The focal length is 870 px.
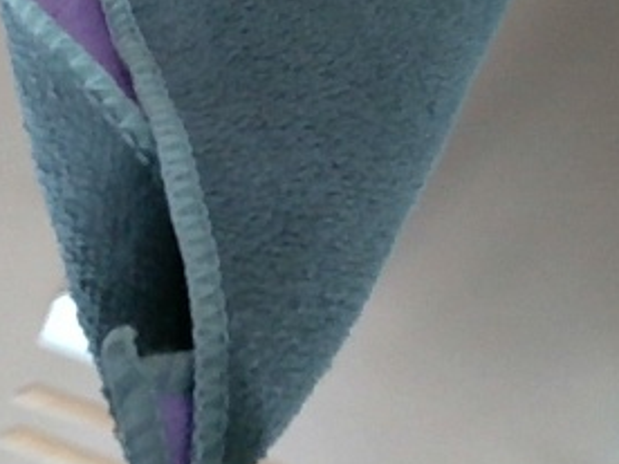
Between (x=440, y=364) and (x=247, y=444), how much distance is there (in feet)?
2.196

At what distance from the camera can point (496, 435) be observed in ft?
2.809

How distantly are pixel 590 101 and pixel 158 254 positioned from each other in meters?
0.451

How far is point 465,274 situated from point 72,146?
0.577m

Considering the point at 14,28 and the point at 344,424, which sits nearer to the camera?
the point at 14,28

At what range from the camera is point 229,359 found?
0.445ft

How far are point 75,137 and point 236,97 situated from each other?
0.100ft

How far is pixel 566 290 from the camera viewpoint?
677mm

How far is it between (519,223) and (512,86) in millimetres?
130

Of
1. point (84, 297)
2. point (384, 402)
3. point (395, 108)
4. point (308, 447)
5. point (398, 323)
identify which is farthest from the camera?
point (308, 447)

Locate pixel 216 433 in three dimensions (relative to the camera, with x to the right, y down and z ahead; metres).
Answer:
(-0.013, 0.029, 0.127)

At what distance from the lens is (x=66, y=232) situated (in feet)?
0.454

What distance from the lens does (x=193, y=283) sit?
13.2 centimetres

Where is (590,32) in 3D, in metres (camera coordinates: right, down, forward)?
(0.160, -0.114, 0.495)

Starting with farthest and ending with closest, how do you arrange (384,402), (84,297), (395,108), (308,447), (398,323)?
(308,447), (384,402), (398,323), (395,108), (84,297)

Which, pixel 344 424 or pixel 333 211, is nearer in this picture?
pixel 333 211

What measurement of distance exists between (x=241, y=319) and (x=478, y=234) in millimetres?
533

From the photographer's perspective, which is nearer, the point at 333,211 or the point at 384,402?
the point at 333,211

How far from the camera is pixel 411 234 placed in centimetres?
66.2

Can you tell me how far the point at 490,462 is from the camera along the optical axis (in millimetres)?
900

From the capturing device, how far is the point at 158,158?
0.138 metres

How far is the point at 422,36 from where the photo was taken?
0.176 meters

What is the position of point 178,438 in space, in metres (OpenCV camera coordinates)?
(-0.019, 0.029, 0.125)
